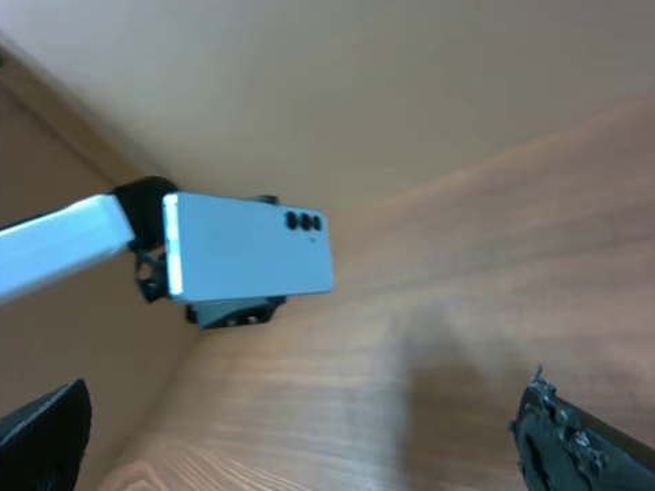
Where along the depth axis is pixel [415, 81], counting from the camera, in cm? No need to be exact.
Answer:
63 cm
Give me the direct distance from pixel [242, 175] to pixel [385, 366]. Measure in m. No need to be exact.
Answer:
0.58 m
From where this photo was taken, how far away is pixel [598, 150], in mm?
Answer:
506 mm
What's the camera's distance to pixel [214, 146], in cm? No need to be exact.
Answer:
91 cm
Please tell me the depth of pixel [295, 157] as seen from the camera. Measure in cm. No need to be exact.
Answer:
84 cm
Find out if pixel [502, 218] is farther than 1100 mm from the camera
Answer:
no
